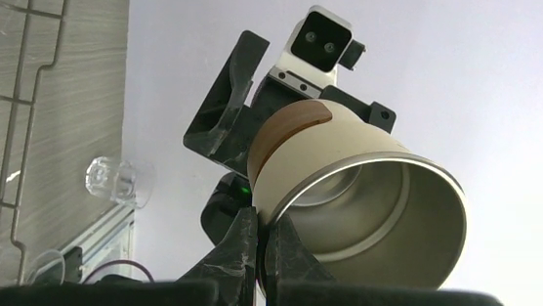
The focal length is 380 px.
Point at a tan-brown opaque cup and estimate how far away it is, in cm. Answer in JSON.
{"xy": [377, 211], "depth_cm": 18.0}
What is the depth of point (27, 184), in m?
0.491
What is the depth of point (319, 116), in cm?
16.1
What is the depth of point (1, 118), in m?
0.424
